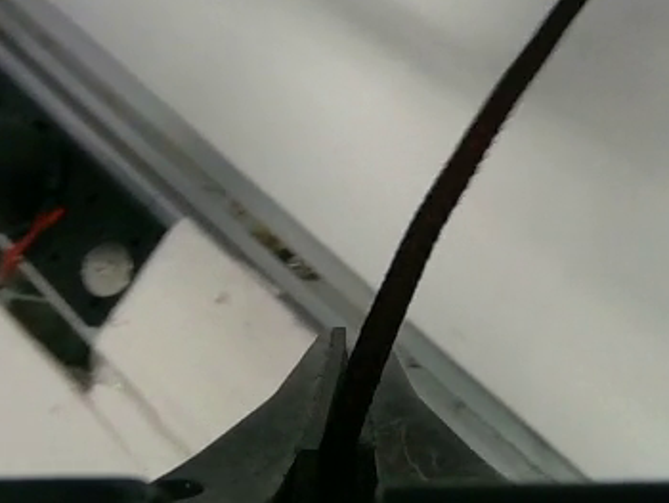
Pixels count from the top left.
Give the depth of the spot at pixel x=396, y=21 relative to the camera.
36.0 centimeters.

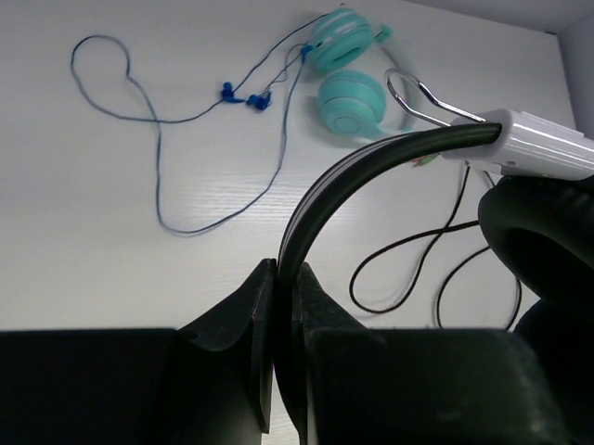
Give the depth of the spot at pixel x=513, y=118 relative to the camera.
11.2 centimeters.

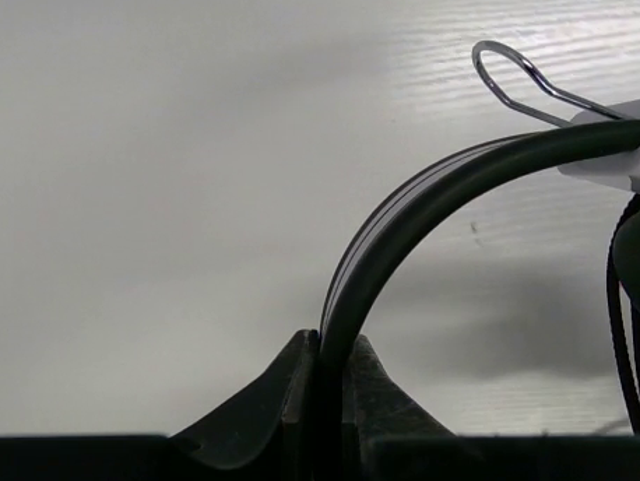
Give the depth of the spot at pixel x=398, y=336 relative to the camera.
27.7 centimeters.

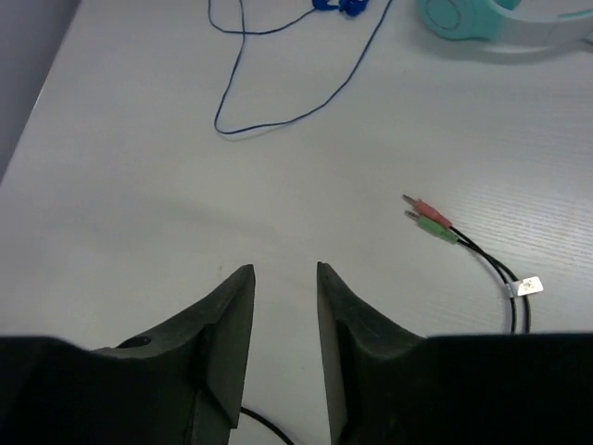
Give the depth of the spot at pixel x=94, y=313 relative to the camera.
41.4 centimeters.

